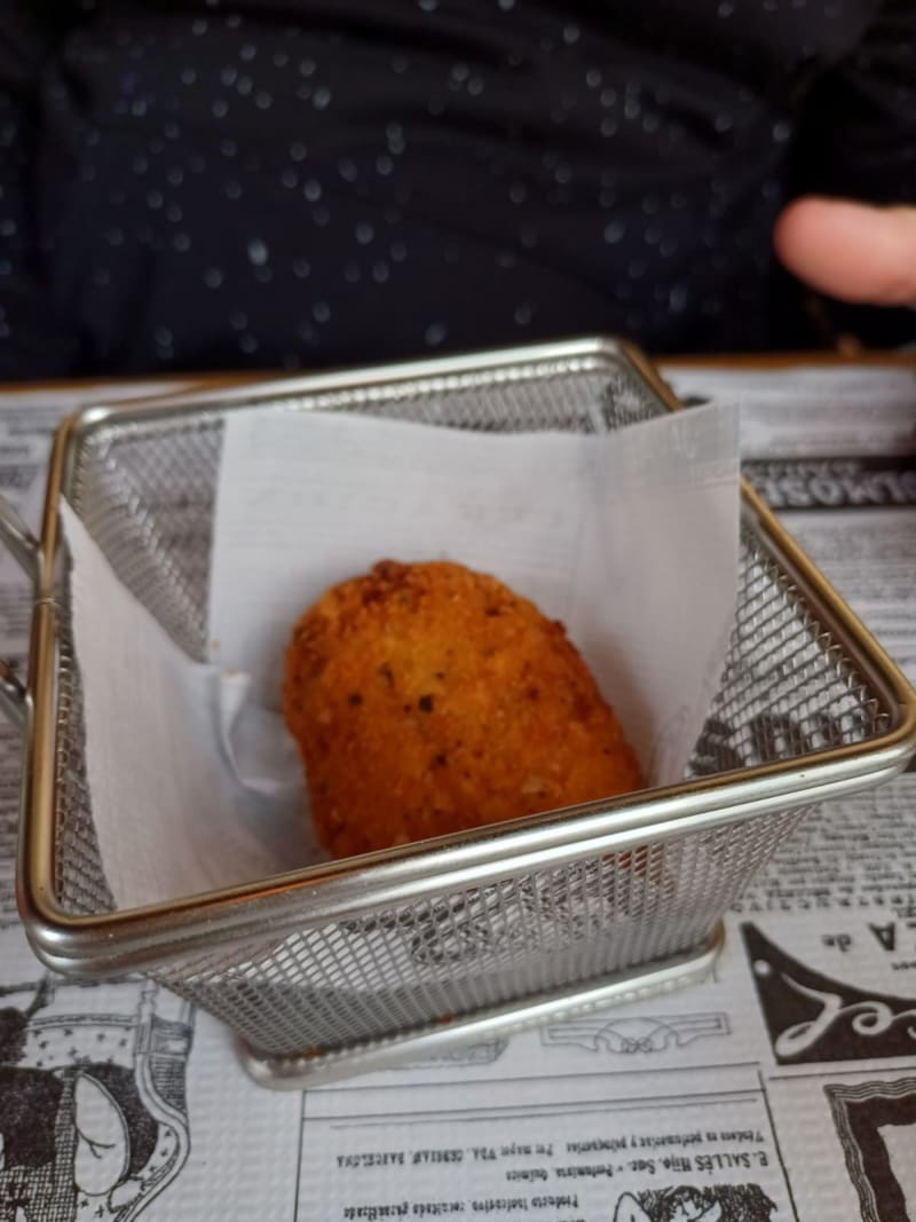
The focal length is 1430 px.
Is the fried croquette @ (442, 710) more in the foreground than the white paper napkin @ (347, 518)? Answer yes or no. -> yes
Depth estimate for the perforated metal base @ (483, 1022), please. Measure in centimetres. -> 20.2 cm
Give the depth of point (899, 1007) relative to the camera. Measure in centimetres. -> 20.4 cm
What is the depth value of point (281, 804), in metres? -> 0.232 m
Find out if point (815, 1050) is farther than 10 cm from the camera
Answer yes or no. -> yes
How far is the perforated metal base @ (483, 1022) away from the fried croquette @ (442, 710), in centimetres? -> 4.5 cm
